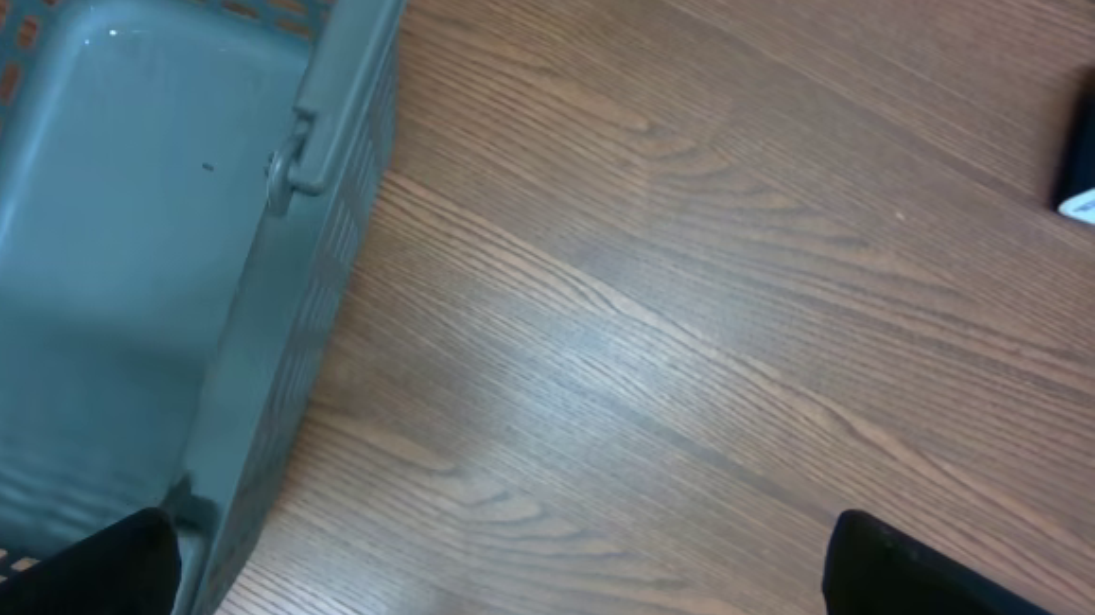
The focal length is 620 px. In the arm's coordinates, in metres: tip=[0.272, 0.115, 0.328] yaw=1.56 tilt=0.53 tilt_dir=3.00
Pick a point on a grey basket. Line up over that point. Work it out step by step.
Grey basket: at (112, 269)
Where the gripper would land: (453, 407)
Gap right in the picture ≈ -0.229 m
Gap up in the picture ≈ 0.091 m
Picture right, in the arm's axes = (cos(yaw), sin(yaw)) = (cos(1.56), sin(1.56)) = (0.011, 1.000)
Picture up, in the arm's axes = (-sin(yaw), cos(yaw)) = (-1.000, 0.011)
Move = gap right * picture right + gap up * picture up = -0.229 * (0.011, 1.000) + 0.091 * (-1.000, 0.011) = (-0.094, -0.228) m
Target = tip + move = (0.272, 0.115) + (-0.094, -0.228) = (0.178, -0.113) m
Length of the move = sqrt((-0.094)^2 + (-0.228)^2) = 0.247 m
Lined up already (within 0.02 m)? 0.247 >= 0.02, so no
